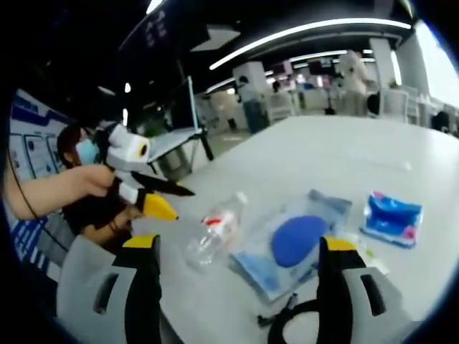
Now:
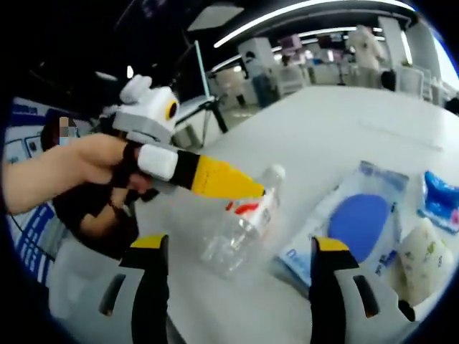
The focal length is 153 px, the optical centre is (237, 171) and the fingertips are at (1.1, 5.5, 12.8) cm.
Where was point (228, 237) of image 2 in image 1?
[201, 241]
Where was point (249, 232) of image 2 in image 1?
[214, 238]
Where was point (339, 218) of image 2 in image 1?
[281, 233]
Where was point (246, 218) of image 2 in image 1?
[213, 228]
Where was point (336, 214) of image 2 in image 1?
[280, 230]
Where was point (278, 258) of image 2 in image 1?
[232, 256]
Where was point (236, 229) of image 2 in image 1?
[206, 235]
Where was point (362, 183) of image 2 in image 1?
[307, 207]
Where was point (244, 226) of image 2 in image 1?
[211, 234]
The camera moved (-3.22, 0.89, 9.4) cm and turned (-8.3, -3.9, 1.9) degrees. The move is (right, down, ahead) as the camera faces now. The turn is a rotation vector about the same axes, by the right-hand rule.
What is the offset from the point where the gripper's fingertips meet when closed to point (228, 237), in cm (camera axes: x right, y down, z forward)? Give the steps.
In image 1: (201, 241)
Lens distortion: too large to triangulate
Estimated depth ~ 15.6 cm
Right of the camera ~ -1.0 cm
Down from the camera ~ 7.2 cm
Offset = (right, down, depth) - fingertips = (-1.0, 7.2, 15.6) - (1.1, 5.5, 12.8) = (-2.1, 1.7, 2.8) cm
Would the fingertips close on that exact spot? no
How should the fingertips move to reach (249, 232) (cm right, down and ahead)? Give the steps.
In image 1: (214, 238)
Lens distortion: too large to triangulate
Estimated depth ~ 15.9 cm
Right of the camera ~ 1.3 cm
Down from the camera ~ 6.7 cm
Offset = (right, down, depth) - fingertips = (1.3, 6.7, 15.9) - (1.1, 5.5, 12.8) = (0.2, 1.2, 3.1) cm
Would the fingertips close on that exact spot? no
